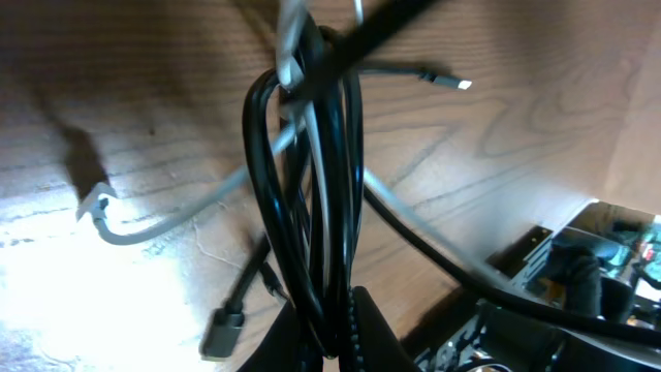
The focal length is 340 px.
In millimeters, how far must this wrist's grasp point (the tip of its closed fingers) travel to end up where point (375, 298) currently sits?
189

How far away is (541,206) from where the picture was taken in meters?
0.490

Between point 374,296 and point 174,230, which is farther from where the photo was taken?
point 374,296

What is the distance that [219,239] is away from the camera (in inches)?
6.50

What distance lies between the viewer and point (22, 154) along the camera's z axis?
108mm

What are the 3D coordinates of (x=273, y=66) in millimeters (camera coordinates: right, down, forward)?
(-28, -55, 155)

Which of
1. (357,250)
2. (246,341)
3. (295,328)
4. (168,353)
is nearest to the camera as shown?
(295,328)

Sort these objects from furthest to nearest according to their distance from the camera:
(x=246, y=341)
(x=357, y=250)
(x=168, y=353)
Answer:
(x=357, y=250) > (x=246, y=341) > (x=168, y=353)

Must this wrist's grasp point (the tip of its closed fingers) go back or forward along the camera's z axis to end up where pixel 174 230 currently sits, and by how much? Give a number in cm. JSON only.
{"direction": "forward", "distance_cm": 5.4}

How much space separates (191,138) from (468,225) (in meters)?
0.290

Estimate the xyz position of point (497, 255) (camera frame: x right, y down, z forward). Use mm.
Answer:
(213, 89, 431)

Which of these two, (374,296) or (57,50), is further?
(374,296)

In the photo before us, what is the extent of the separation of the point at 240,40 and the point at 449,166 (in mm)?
204

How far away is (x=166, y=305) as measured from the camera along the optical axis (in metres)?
0.157

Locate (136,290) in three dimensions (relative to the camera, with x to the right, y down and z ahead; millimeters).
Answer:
(-86, 46, 146)

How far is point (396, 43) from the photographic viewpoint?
0.661 feet

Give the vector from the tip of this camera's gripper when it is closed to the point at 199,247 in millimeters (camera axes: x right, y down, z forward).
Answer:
(-62, -5, 64)

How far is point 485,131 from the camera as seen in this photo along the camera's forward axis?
1.012 feet

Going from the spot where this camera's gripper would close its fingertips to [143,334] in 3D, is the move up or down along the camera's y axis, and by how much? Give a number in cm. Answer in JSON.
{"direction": "down", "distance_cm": 3.5}

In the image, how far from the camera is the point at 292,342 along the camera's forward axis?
6.4cm

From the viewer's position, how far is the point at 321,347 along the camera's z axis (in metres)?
0.075

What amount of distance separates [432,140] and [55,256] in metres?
0.232

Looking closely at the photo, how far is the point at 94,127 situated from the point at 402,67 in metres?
0.167

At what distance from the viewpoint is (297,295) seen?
0.247ft

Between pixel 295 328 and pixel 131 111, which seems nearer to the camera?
pixel 295 328

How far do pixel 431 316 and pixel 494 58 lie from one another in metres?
0.256

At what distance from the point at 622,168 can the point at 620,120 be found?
12.1 centimetres
